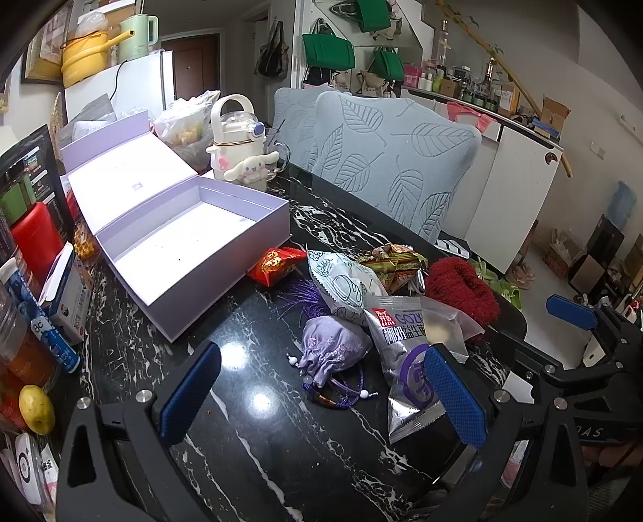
Say the depth of pixel (277, 429). Measure in cm. Format: JSON Answer: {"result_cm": 17.1}
the camera and the silver snack packet at (402, 361) less than 7 cm apart? Format: JSON Answer: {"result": false}
Pixel (249, 334) vs pixel (379, 96): is the first one nearer the camera? Format: JSON Answer: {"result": true}
how far away is pixel (447, 217) from the camera in this shot
Measure in cm. Format: JSON Answer: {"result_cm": 154.3}
Farther one, pixel (210, 376) or pixel (506, 171)? Format: JSON Answer: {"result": "pixel (506, 171)"}
In this picture, how far from the camera is pixel (187, 93)? Measure in cm. Format: JSON Answer: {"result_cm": 254.1}
